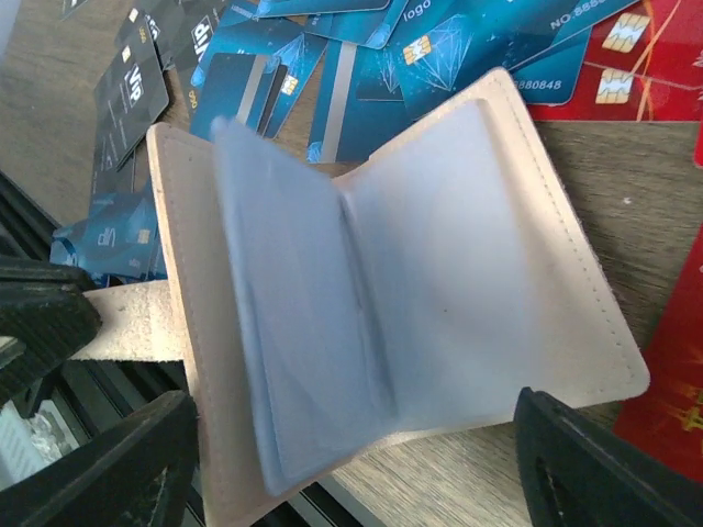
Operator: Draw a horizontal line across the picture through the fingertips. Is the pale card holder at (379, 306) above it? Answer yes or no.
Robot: Yes.
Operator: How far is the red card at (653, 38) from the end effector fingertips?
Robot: Roughly 13.5cm.
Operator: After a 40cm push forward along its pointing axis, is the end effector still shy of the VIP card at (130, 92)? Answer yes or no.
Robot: no
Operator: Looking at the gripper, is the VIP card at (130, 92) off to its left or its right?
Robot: From what I can see, left.
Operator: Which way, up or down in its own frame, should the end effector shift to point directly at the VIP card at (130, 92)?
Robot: Go up.
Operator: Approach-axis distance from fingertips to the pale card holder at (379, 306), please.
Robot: The pale card holder at (379, 306) is 5.7cm ahead.
